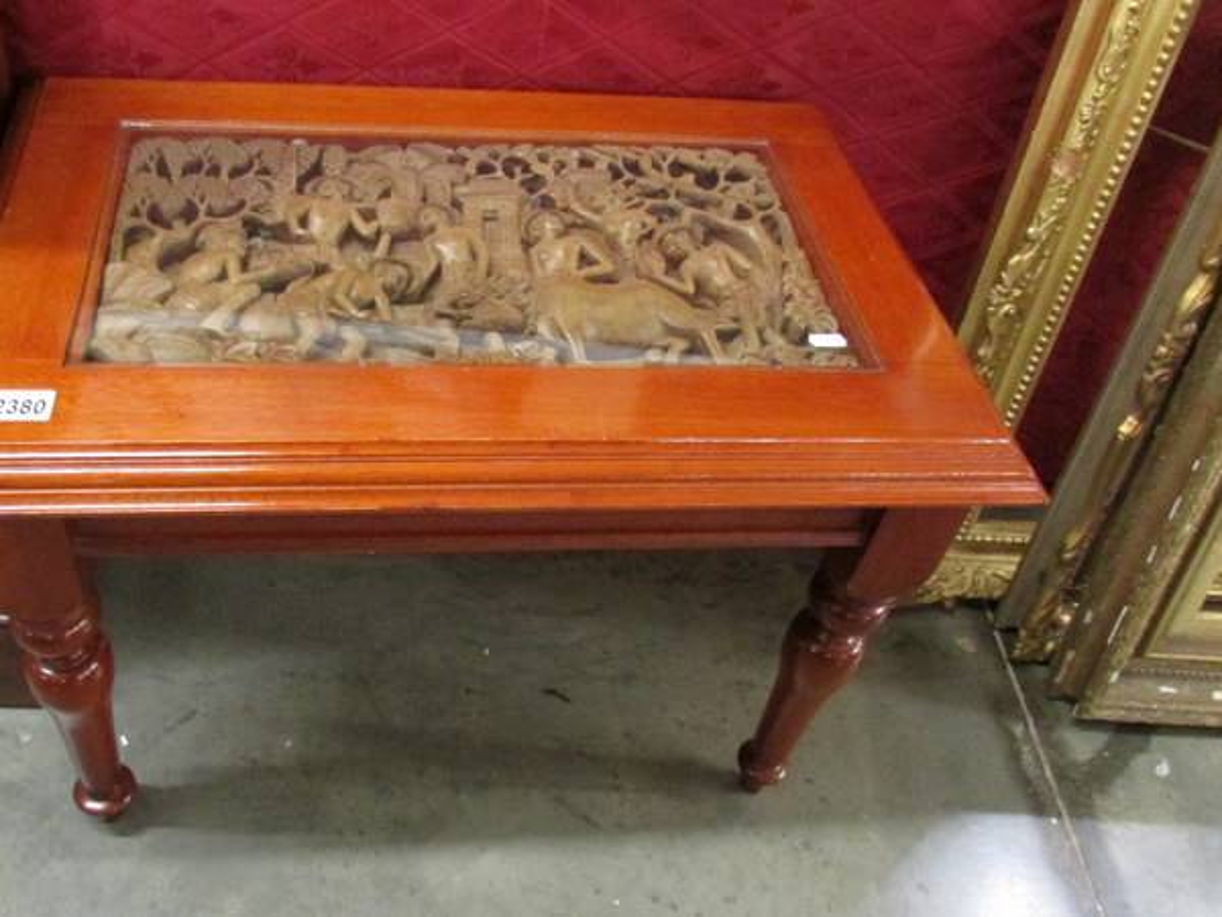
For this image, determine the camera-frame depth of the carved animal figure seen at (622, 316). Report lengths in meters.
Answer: 1.012 m
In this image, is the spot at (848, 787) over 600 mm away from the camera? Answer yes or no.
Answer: yes
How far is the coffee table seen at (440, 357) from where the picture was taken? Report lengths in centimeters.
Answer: 96.7 cm
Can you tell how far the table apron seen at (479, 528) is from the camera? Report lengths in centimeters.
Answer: 95.6 cm
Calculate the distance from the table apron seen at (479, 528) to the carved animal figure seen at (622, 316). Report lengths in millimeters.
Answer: 170 mm
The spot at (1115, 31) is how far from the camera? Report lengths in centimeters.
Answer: 107.5 cm
